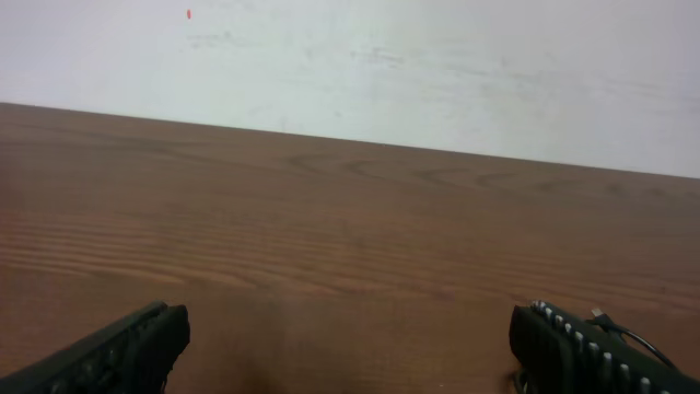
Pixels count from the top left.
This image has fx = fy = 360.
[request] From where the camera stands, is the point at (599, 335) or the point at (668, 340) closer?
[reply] the point at (599, 335)
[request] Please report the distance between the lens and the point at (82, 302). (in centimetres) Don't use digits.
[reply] twenty-eight centimetres
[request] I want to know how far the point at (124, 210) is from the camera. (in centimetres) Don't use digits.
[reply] thirty-eight centimetres
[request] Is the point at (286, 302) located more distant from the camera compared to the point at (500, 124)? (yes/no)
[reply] no
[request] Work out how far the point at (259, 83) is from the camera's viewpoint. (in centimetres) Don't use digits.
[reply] fifty-six centimetres
